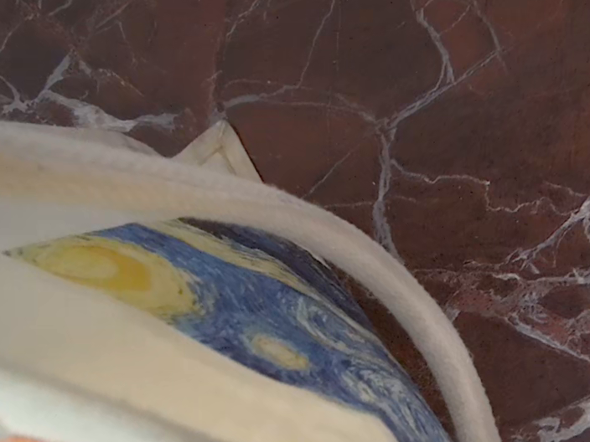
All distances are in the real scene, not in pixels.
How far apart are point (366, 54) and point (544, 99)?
0.106 metres

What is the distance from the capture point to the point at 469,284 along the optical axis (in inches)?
12.37

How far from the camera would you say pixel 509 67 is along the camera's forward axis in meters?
0.313

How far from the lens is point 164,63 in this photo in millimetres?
384

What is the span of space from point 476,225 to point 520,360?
0.256 ft

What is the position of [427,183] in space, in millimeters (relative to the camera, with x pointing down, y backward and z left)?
(-20, -326, -78)

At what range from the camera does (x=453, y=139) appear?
0.322 m

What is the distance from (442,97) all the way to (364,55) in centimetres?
5.1

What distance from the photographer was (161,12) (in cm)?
38.6

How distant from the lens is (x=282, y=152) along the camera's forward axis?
0.357 m

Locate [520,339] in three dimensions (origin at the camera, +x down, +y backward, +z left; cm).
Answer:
(6.3, -30.3, -12.9)

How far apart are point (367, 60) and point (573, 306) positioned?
0.590ft

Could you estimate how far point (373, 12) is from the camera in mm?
342

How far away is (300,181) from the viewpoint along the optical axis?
0.352 meters

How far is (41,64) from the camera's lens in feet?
1.351

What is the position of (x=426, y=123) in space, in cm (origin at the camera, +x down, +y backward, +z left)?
(-5.3, -32.8, -7.8)
